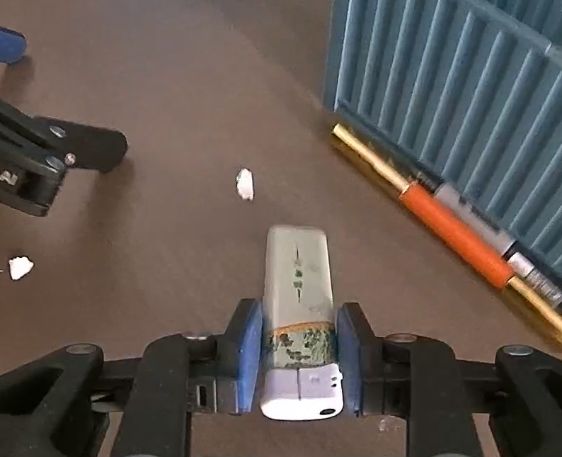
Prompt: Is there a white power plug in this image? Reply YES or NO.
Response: NO

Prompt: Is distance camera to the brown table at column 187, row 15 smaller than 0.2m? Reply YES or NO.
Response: NO

